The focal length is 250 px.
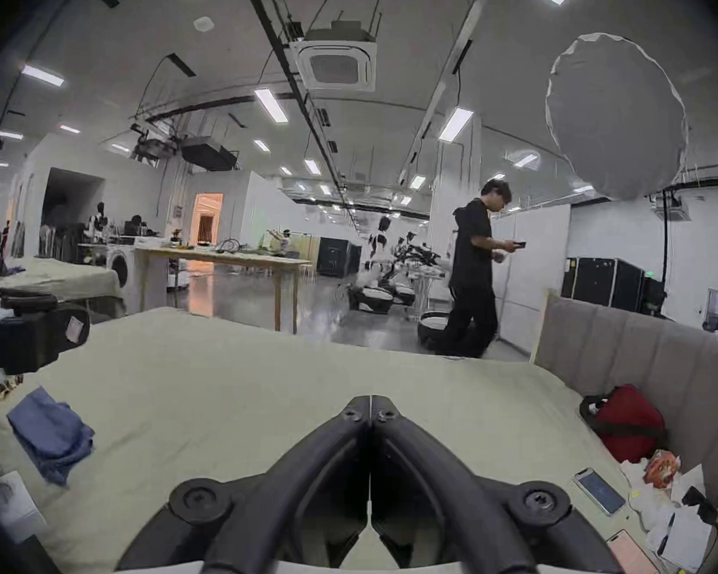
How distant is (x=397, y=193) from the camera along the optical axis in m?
8.101

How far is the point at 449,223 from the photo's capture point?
562.9 cm

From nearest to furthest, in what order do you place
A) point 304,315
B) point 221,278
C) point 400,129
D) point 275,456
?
point 275,456, point 304,315, point 221,278, point 400,129

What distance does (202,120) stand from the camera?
18.261 feet

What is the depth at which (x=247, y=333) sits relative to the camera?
3.342 ft

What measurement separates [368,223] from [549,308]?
297.02 inches

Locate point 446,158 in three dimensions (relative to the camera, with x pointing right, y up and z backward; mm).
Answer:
(2163, 3258, -5480)

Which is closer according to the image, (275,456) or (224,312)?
(275,456)

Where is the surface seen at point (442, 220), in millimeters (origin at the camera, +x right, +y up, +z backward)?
(2023, 1632, -5665)

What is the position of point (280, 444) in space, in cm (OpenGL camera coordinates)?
(-15.5, -30.3, -40.3)

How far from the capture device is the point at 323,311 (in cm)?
371.9

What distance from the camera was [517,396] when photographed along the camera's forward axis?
0.660m

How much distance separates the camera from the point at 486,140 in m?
5.672

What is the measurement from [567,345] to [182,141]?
8054mm

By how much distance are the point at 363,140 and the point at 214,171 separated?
4837 millimetres

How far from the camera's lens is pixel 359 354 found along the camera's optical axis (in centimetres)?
97.6

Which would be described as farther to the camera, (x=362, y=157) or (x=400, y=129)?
(x=362, y=157)

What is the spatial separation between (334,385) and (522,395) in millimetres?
635

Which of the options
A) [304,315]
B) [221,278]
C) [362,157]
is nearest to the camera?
[304,315]

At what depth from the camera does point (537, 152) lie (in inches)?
214.92

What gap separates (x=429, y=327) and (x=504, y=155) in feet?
22.049

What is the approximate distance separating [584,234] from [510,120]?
417.8 centimetres
